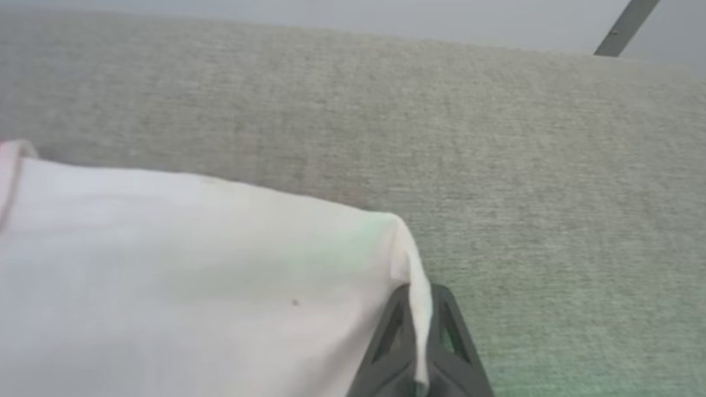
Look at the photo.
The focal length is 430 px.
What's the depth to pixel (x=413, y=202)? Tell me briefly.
Looks like 11.7 cm.
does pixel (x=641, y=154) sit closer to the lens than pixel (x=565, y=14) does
Yes.
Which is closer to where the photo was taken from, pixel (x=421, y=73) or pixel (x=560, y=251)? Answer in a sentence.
Pixel (x=560, y=251) sits closer.
